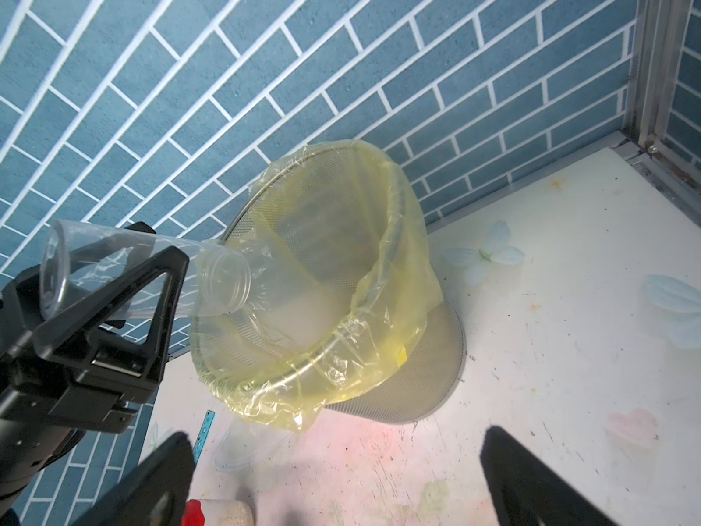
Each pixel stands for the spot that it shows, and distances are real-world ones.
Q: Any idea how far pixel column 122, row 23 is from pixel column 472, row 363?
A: I get 58.2cm.
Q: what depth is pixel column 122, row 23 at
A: Its depth is about 32.4cm.
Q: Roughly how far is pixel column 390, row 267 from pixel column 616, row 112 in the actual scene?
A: I get 51.3cm.
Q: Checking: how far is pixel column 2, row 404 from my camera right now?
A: Roughly 11.3cm from the viewpoint.
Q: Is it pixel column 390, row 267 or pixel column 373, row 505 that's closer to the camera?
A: The closer one is pixel column 390, row 267.
